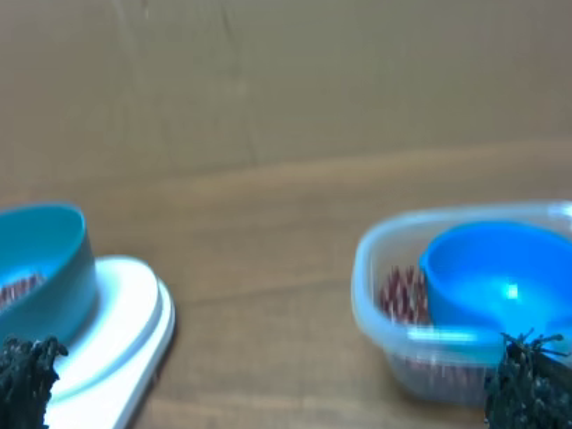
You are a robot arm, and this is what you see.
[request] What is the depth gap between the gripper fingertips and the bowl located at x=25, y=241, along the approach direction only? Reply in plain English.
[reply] The approach depth from the fingertips to the bowl located at x=25, y=241 is about 0.268 m.
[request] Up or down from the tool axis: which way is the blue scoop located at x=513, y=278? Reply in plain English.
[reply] In the end effector's frame, the vertical direction toward the blue scoop located at x=513, y=278 is down.
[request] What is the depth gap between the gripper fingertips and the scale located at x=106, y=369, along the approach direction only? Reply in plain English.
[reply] The approach depth from the fingertips to the scale located at x=106, y=369 is about 0.156 m.
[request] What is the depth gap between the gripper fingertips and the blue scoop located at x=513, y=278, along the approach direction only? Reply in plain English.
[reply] The approach depth from the fingertips to the blue scoop located at x=513, y=278 is about 0.168 m.
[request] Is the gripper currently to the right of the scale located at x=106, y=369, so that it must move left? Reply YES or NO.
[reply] YES
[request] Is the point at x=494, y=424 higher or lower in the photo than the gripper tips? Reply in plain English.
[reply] The point at x=494, y=424 is lower in the photo.
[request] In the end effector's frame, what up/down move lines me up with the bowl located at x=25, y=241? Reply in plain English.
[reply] The up/down move of the end effector in its own frame that lines it up with the bowl located at x=25, y=241 is 0.121 m down.
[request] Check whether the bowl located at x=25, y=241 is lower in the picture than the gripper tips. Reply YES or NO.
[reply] NO.
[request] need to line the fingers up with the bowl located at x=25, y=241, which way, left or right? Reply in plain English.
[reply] Relative to my fingers, the bowl located at x=25, y=241 is on my left.
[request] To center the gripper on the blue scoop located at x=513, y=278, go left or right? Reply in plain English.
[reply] To center on the blue scoop located at x=513, y=278, the arm must translate right.
